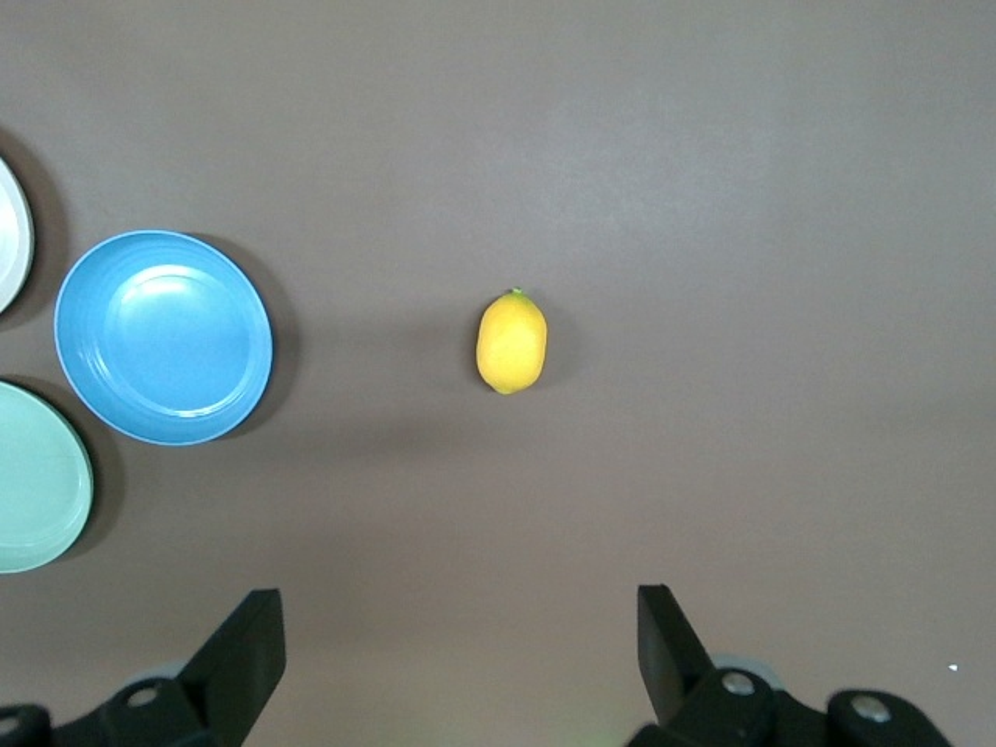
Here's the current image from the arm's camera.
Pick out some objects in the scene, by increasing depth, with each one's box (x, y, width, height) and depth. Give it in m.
1. yellow lemon: [476, 288, 72, 107], 0.505 m
2. white plate: [0, 159, 34, 154], 0.542 m
3. blue plate: [54, 230, 218, 215], 0.565 m
4. mint green plate: [0, 381, 93, 192], 0.594 m

